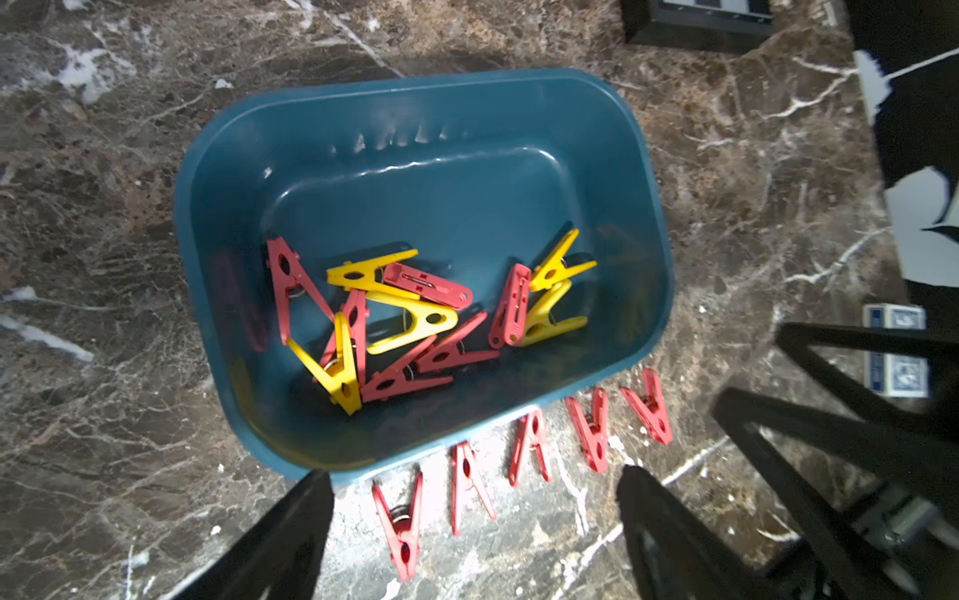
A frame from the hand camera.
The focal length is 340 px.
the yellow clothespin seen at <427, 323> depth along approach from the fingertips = 12 centimetres
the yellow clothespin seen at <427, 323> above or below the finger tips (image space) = above
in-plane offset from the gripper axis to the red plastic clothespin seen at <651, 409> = right: 15 centimetres, then down: 11 centimetres
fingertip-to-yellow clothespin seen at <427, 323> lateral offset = left: 3 centimetres
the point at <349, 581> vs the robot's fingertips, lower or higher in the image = lower
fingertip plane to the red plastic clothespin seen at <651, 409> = 14 centimetres
